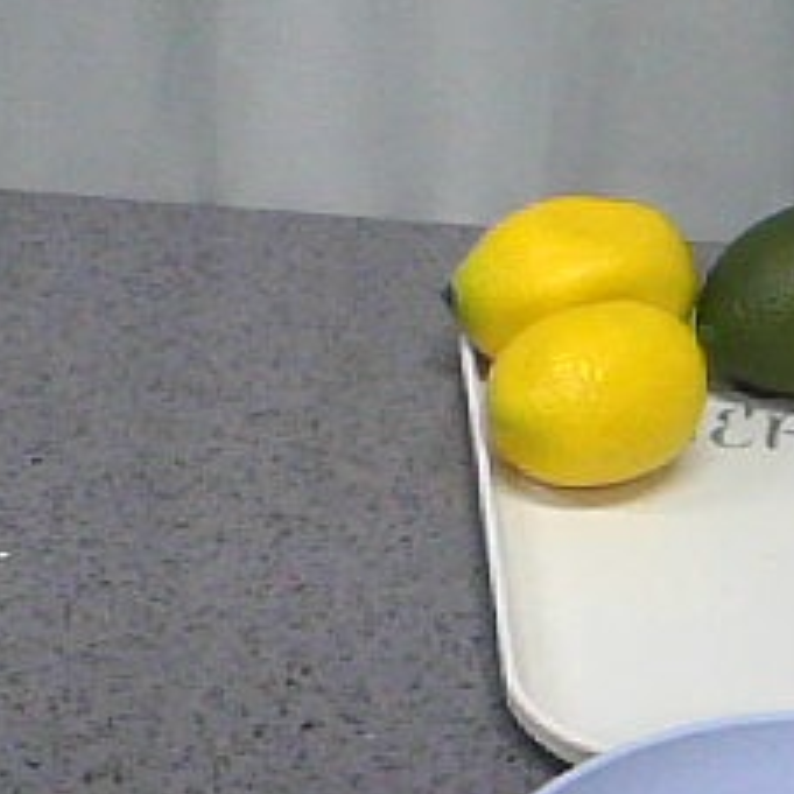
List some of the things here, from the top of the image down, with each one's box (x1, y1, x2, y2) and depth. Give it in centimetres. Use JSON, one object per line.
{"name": "yellow lemon", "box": [451, 196, 700, 357], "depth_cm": 56.9}
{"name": "yellow lemon", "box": [486, 301, 707, 486], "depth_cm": 51.7}

